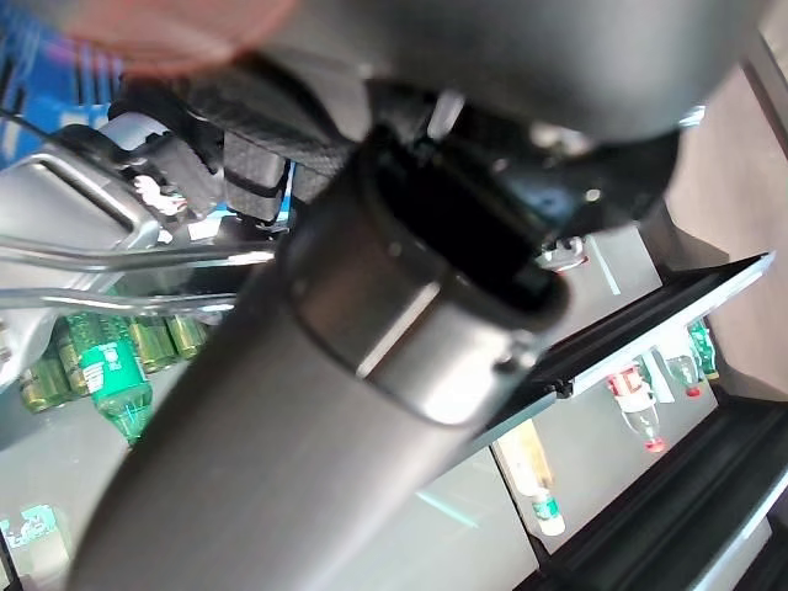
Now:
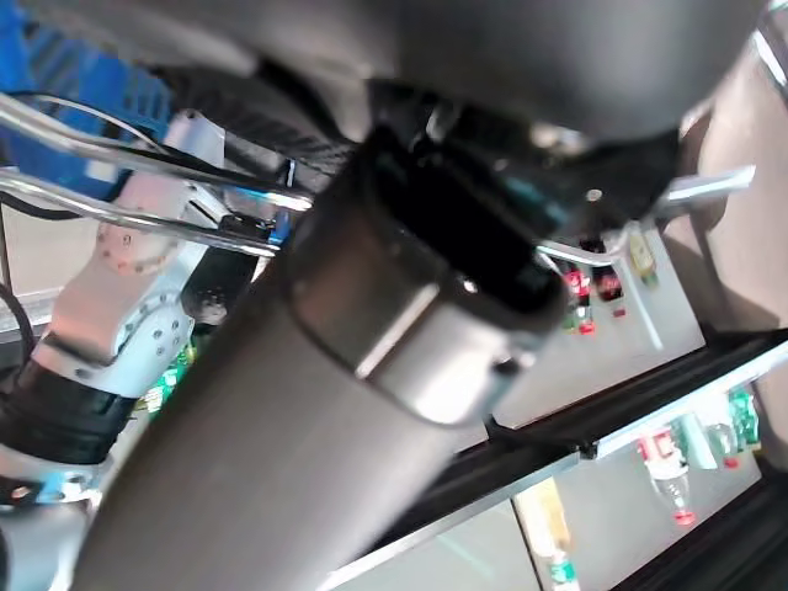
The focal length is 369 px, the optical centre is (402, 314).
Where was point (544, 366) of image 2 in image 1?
hidden
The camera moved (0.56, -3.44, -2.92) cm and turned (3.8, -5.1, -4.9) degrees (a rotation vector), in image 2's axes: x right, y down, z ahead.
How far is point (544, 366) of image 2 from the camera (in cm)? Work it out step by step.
Same point in image 1: hidden, so can't triangulate
Depth by eye ≈ 94.8 cm
